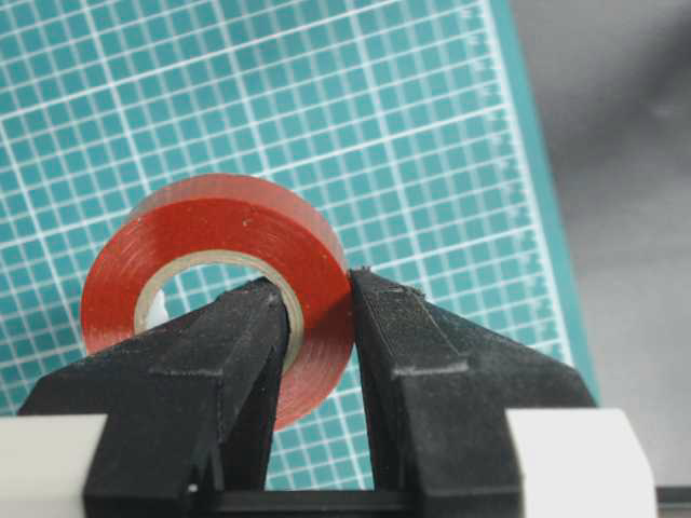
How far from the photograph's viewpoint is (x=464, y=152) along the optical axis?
0.279 meters

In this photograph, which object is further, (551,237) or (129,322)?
(551,237)

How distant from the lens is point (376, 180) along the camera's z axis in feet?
0.929

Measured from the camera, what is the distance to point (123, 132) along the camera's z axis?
28.4 centimetres

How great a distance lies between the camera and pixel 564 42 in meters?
0.270

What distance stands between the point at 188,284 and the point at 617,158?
18.6 centimetres

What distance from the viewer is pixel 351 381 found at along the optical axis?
301mm

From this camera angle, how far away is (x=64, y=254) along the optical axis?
11.64 inches

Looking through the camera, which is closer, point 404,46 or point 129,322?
point 129,322

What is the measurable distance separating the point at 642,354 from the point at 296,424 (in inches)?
6.06

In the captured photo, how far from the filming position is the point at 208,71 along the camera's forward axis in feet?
0.912

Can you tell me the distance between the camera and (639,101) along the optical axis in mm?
273

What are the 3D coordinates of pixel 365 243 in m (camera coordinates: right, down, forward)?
(0.014, -0.005, 0.289)

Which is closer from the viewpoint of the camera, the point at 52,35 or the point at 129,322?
the point at 129,322

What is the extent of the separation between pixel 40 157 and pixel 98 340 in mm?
162

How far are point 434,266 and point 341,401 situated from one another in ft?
0.241

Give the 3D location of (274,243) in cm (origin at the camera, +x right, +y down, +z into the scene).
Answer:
(-1.2, -0.2, 14.7)

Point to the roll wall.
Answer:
(216, 260)
